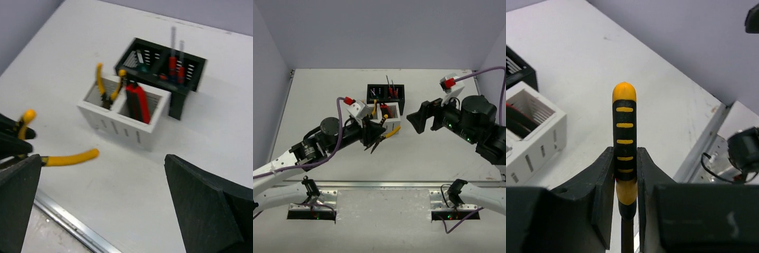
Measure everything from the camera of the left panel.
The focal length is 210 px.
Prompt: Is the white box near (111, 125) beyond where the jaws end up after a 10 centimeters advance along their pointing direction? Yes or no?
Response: yes

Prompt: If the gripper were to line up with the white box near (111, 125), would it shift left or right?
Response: Right, no doubt.

